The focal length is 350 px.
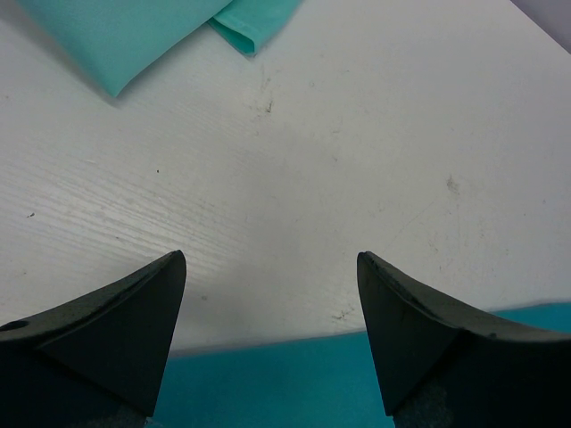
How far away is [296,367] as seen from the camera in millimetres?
242

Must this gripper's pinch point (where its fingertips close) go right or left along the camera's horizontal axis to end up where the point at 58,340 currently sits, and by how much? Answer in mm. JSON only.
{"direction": "left", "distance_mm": 38}

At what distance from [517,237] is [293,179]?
25.9cm

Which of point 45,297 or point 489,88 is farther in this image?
point 489,88

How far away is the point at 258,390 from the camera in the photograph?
8.98 inches

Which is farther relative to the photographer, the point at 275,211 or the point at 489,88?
the point at 489,88

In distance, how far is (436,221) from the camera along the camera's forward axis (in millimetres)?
320

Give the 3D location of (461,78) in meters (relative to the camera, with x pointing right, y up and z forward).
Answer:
(0.184, 0.144, 0.358)

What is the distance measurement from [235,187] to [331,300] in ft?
0.365

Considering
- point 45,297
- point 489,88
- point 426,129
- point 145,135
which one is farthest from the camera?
point 489,88

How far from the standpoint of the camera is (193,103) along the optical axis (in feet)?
0.801

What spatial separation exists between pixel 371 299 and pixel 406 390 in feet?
0.128

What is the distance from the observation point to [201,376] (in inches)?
8.44

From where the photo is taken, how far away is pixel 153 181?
0.747 ft

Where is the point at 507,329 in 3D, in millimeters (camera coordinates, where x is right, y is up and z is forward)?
(44, -22, 68)

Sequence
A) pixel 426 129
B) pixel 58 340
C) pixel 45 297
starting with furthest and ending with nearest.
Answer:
pixel 426 129, pixel 45 297, pixel 58 340

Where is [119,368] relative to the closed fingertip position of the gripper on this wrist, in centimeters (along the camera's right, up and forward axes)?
(-3.7, -2.2, -6.0)

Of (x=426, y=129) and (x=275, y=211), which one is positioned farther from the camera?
(x=426, y=129)

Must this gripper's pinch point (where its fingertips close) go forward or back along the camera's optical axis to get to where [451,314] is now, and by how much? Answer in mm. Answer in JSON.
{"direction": "back", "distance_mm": 68}

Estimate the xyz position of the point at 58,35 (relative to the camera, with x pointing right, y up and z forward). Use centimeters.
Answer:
(-12.1, 9.8, 18.7)

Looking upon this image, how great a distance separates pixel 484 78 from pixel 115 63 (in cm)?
36.3

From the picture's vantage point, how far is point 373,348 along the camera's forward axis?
0.125 meters

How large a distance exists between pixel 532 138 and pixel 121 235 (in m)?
0.432

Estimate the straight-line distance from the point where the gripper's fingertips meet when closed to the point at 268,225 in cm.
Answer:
10.7

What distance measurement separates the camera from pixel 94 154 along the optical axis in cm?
21.6

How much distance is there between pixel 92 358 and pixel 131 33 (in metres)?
0.189

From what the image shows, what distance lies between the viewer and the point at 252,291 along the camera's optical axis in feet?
0.801
